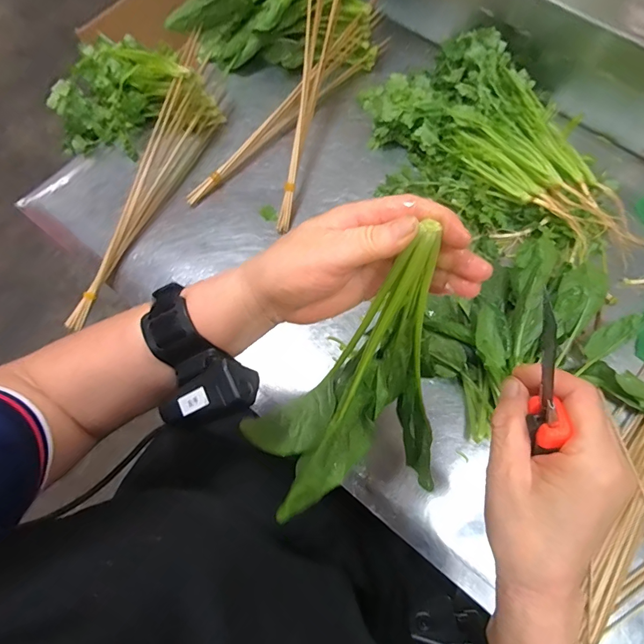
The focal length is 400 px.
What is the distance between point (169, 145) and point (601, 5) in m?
0.574

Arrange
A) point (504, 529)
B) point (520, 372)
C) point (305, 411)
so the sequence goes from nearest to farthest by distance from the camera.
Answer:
point (504, 529), point (520, 372), point (305, 411)

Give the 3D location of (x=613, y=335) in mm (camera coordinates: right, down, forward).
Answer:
(331, 17, 429)

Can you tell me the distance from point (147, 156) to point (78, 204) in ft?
0.423

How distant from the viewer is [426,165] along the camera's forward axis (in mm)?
554

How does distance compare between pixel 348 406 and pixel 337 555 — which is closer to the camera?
pixel 348 406

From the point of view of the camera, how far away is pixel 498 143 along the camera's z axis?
0.516 meters

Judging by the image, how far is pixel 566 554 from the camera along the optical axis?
180 mm

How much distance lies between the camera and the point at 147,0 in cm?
114.4

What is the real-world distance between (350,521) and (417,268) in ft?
1.043

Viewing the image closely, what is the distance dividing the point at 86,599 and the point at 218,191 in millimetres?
506

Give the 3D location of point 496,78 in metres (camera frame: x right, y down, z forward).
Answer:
(0.233, -0.317, 0.546)

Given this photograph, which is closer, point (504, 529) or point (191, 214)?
point (504, 529)

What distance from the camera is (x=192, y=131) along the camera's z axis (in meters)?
0.590

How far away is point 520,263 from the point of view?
0.490 meters

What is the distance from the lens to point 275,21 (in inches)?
23.64

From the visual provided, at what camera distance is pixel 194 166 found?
60.6 centimetres

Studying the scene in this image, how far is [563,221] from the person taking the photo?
489mm

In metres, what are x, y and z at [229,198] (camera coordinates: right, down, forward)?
(-0.122, -0.164, 0.584)

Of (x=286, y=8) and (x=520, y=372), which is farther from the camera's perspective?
(x=286, y=8)

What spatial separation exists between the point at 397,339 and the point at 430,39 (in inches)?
25.30

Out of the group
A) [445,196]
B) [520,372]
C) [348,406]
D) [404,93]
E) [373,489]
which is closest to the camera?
[520,372]

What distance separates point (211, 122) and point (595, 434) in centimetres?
61.1
